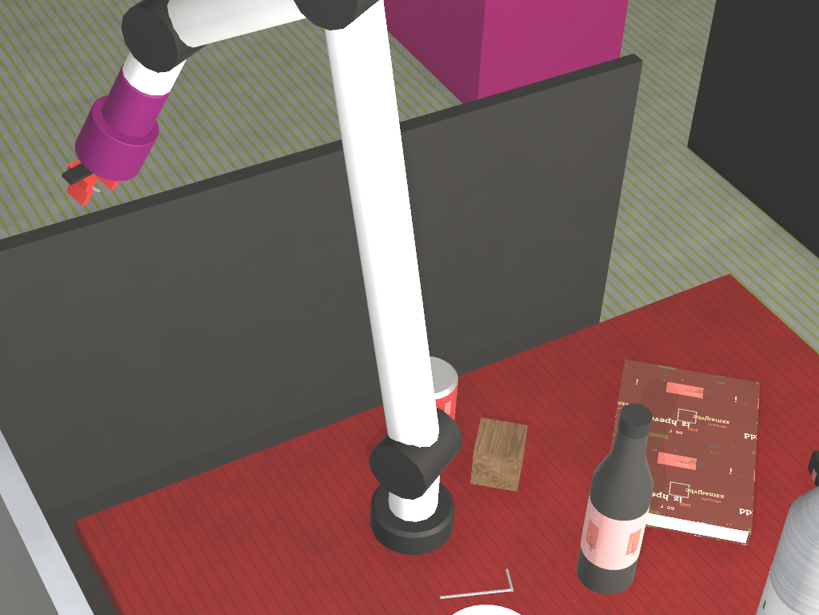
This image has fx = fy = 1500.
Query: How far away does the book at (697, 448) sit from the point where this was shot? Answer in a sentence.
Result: From the viewpoint of this photo, the book at (697, 448) is 5.4 feet away.
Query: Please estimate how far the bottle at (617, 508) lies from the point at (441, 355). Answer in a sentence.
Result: distance from the bottle at (617, 508) to the point at (441, 355) is roughly 2.3 feet
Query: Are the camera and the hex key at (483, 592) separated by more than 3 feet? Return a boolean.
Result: True
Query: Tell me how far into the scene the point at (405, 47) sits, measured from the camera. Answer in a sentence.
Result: The distance from the camera to the point at (405, 47) is 12.5 feet.
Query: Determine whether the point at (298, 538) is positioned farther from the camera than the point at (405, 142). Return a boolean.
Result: False
